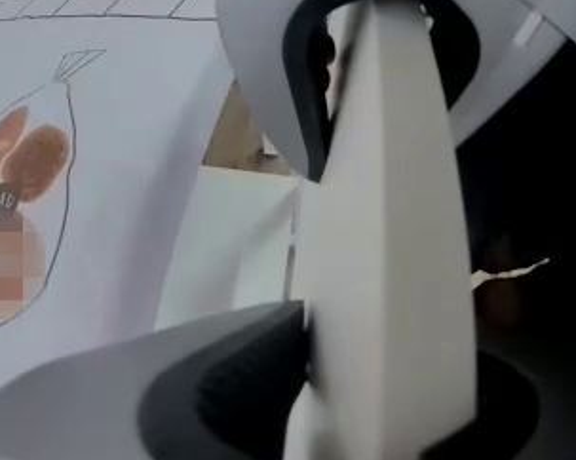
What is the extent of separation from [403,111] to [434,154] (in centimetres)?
1.5

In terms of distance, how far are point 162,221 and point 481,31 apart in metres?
0.15

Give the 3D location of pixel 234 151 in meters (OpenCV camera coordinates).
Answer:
(-0.030, -0.043, 0.154)

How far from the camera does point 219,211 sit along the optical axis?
0.15 meters

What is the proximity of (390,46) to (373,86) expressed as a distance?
16 mm

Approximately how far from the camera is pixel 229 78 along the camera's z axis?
0.543ft

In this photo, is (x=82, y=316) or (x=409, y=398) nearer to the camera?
(x=409, y=398)

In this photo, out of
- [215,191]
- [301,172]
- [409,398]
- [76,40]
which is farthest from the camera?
[76,40]

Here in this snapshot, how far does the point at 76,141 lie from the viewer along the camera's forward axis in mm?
151

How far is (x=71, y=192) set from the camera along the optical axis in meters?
0.14

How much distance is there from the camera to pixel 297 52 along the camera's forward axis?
72 millimetres

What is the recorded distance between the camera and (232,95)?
0.533ft

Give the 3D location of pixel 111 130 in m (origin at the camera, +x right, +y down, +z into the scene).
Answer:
(-0.108, -0.055, 0.153)

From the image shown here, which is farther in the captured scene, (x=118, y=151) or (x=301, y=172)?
(x=118, y=151)

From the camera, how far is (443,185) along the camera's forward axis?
0.224 ft

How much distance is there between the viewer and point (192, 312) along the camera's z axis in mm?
133

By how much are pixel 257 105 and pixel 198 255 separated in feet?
0.26

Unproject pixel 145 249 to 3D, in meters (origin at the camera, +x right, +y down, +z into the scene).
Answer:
(-0.069, 0.012, 0.137)

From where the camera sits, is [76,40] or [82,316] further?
[76,40]

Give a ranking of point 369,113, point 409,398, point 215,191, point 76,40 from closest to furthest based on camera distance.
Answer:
point 409,398
point 369,113
point 215,191
point 76,40

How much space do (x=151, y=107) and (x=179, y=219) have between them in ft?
0.25

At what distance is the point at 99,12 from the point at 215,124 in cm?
18.1

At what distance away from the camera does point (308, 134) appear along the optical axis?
10.1cm
